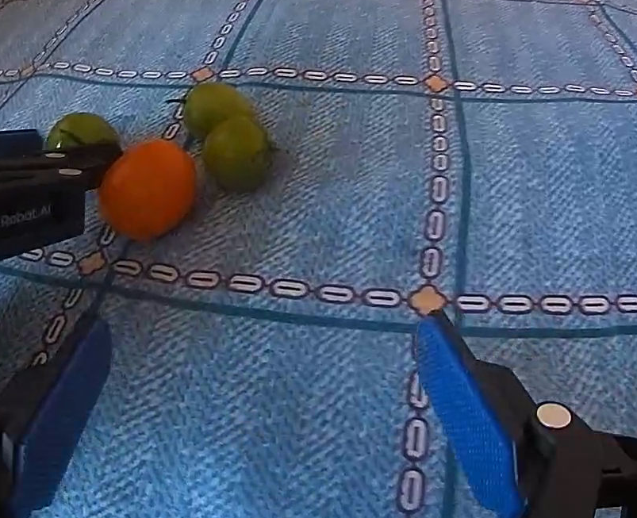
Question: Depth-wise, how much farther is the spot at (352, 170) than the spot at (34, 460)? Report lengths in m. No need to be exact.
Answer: About 0.14 meters.

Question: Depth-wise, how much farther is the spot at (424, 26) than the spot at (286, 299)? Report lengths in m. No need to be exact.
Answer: About 0.10 meters.

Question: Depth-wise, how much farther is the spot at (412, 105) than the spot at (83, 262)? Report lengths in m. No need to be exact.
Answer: About 0.05 meters.

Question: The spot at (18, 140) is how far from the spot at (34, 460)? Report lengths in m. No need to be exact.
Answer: That's roughly 0.17 meters.

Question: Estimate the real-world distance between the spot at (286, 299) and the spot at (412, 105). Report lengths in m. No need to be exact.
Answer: That's roughly 0.12 meters.

